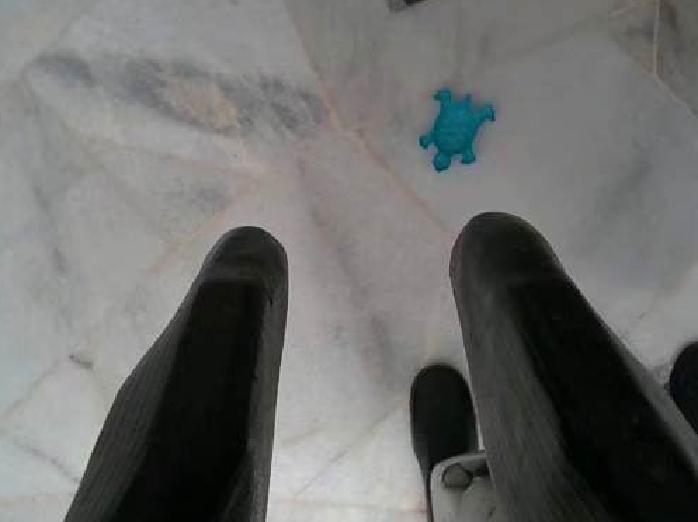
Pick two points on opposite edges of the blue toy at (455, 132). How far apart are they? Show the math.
Real size ≈ 9.3 cm
Edges: (442, 170), (469, 95)
Size in pixels = √((469 − 442)² + (170 − 95)²) = 80 px
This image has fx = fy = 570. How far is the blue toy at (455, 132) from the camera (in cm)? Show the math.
Depth = focal length × real size ÷ size in pixels = 570 × 9.3 ÷ 80 = 66.3 cm
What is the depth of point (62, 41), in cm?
75.5
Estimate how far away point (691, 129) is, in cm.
63.6
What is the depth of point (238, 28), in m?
0.708
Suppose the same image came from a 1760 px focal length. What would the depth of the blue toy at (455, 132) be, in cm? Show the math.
Depth = focal length × real size ÷ size in pixels = 1760 × 9.3 ÷ 80 = 204.6 cm
